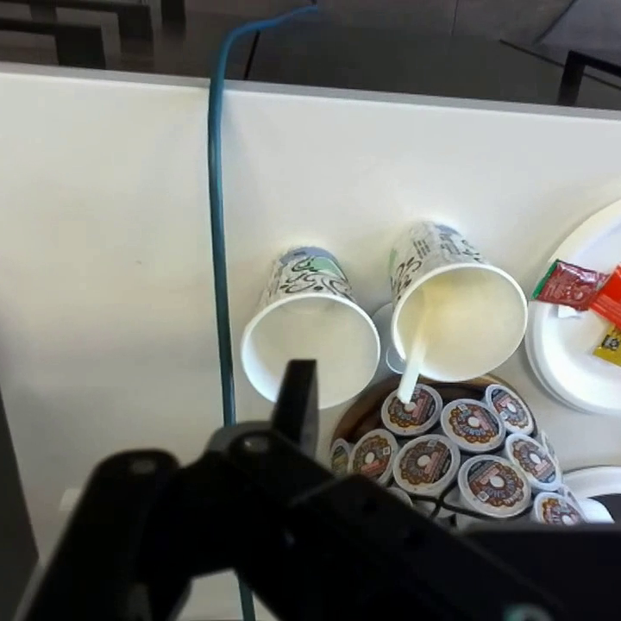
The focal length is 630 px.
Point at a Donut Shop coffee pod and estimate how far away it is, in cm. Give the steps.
Location: (471, 423)
Edge pixels: (450, 402), (495, 448)
Span in pixels = sqrt((495 - 450)^2 + (448 - 402)^2) = 64 px
Real span ≈ 4.8 cm
Depth = focal length * real span / span in pixels = 630 * 4.8 / 64 = 47.2 cm
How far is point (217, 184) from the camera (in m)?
0.431
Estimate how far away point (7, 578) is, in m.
0.552
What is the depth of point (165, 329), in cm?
50.6
